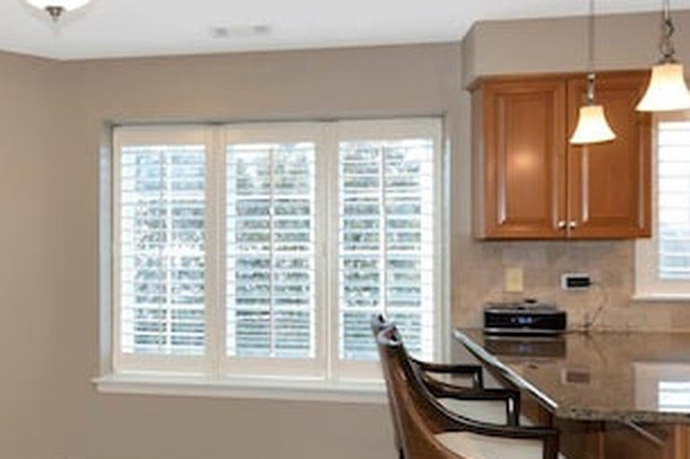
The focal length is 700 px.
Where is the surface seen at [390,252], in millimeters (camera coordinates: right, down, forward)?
(228, 130, 4148)

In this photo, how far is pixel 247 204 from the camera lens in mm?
4134

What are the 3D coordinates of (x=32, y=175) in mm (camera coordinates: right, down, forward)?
(-1856, -325, 3882)

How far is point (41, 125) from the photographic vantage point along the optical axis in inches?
154

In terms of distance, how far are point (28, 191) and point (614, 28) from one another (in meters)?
3.22

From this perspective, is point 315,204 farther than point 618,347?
Yes

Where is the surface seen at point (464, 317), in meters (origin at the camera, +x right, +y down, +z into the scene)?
(0.62, 0.48, 4.04)

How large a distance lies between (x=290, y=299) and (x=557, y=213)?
1479 mm

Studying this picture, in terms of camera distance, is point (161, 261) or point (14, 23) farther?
point (161, 261)

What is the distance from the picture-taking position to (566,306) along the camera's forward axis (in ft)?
13.3

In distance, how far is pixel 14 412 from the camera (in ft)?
12.4

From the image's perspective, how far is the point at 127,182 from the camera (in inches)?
163

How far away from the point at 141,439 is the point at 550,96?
9.65ft

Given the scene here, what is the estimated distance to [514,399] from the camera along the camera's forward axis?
10.3ft

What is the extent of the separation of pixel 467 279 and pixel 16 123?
2.72m

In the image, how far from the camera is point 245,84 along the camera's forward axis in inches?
159

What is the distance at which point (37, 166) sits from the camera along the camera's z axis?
12.8 ft

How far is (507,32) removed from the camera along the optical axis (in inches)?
147

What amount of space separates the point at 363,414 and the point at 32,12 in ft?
9.15

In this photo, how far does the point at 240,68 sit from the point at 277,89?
9.7 inches
